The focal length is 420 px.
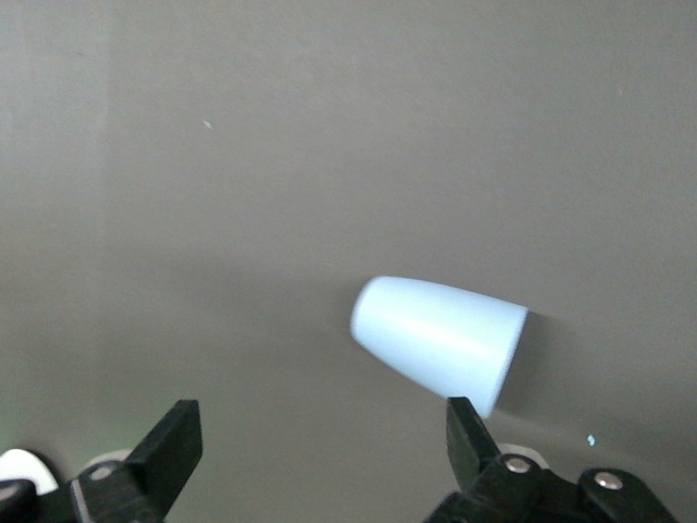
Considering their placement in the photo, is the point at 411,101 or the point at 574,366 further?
the point at 411,101

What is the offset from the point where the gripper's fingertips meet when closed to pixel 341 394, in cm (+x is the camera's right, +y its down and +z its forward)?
(0.1, 5.1, 20.7)

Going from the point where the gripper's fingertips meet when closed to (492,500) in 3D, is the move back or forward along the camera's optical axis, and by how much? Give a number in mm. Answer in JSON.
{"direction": "back", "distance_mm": 75}

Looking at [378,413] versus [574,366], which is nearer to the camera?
[574,366]

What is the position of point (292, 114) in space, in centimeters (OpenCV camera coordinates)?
(-5.1, -13.0, 36.1)

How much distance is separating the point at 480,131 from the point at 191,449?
271mm

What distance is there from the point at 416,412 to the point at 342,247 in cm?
14.9

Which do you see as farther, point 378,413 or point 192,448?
point 378,413

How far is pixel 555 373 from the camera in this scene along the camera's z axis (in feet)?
0.987

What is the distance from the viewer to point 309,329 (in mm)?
377

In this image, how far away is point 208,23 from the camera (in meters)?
0.384

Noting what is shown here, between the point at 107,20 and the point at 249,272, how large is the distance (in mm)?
305

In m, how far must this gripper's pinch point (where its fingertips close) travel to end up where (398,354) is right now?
0.131

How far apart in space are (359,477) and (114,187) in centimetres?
38.6

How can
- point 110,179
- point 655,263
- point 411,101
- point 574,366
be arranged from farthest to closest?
point 110,179 → point 411,101 → point 574,366 → point 655,263

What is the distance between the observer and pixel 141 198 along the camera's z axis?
0.439 meters

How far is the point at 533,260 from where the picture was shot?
299mm

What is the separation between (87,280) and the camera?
485 millimetres

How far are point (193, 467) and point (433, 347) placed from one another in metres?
0.166

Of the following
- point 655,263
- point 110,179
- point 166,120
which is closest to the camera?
point 655,263

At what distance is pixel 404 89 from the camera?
1.057ft

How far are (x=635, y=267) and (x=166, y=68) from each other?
437 millimetres

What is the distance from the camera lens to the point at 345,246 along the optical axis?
1.164 feet

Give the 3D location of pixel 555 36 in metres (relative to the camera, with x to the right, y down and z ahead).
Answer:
(0.136, -0.154, 0.280)

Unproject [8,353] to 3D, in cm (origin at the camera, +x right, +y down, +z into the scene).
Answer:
(-46.2, 11.7, 56.3)

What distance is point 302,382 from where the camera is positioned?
386 millimetres

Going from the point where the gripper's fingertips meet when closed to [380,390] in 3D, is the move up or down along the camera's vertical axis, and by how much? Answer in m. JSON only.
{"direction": "down", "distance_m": 0.043}
